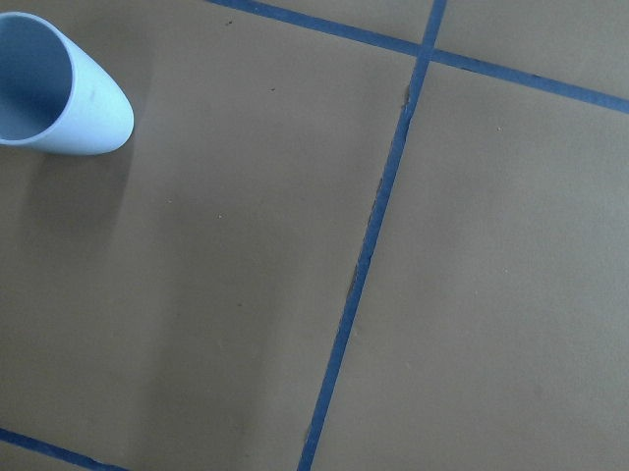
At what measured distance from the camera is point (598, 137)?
1.162 feet

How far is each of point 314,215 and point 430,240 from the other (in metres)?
0.09

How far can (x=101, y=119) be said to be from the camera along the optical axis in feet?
1.02

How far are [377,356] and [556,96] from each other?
24.9cm

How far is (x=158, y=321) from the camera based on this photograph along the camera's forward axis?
372mm

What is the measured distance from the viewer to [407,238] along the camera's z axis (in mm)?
362

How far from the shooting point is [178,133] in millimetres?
370

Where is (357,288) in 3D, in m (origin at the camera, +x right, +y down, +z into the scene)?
(0.033, 0.044, 0.364)

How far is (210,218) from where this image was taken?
0.37 meters

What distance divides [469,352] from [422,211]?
0.12m

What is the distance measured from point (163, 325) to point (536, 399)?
0.30 m

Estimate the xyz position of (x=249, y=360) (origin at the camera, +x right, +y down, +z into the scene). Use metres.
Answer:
(-0.054, 0.103, 0.368)

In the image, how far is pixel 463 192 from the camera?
36.0 cm

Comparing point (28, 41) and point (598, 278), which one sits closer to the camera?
point (28, 41)

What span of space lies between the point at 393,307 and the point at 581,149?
0.19 meters

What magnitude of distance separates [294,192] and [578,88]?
9.33 inches

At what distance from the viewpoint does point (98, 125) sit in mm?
309

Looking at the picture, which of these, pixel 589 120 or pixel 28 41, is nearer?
pixel 28 41

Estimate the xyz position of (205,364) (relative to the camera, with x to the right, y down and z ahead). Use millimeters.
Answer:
(-89, 106, 370)

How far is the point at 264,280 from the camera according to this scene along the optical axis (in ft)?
1.21

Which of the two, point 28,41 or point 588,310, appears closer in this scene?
point 28,41
